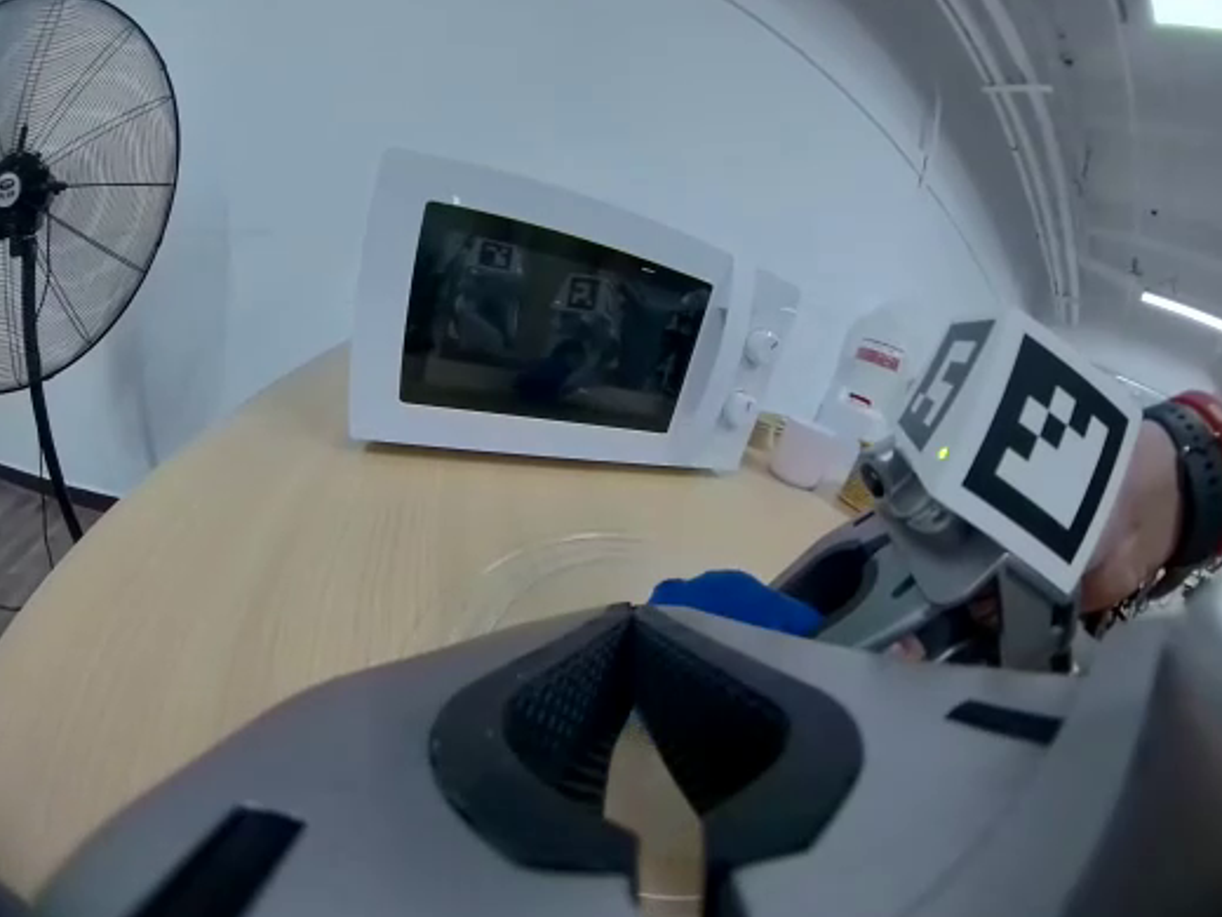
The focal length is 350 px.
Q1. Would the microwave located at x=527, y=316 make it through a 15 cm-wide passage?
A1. No

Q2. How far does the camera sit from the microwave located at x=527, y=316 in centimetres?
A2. 29.2

